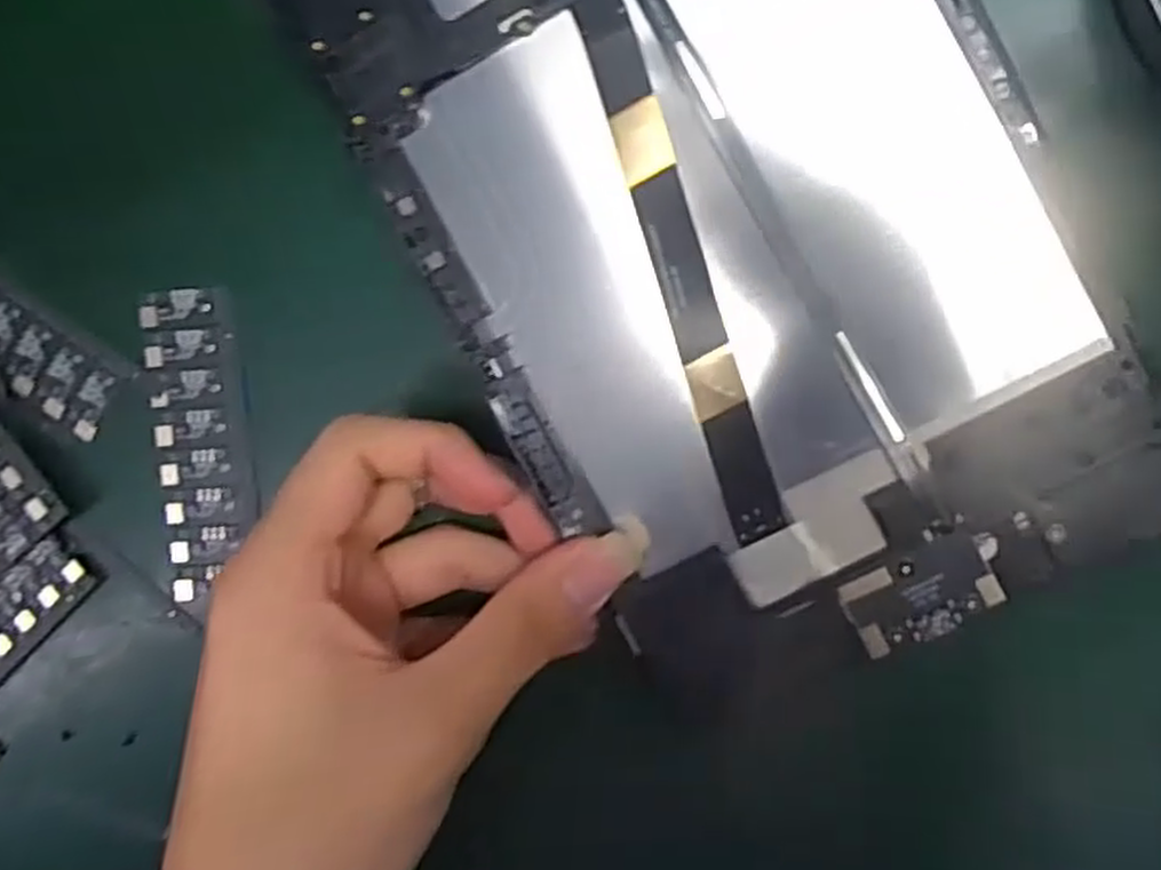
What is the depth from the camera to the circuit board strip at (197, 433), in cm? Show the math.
Edge pixels: (157, 291), (201, 617)
Actual span parallel to the image plane ≈ 10.2 cm
Span in the image = √((201 − 157)² + (617 − 291)²) = 329 px
Focal length ≈ 910 px
Depth = focal length × actual span ÷ span in the image = 910 × 10.2 ÷ 329 = 28.2 cm
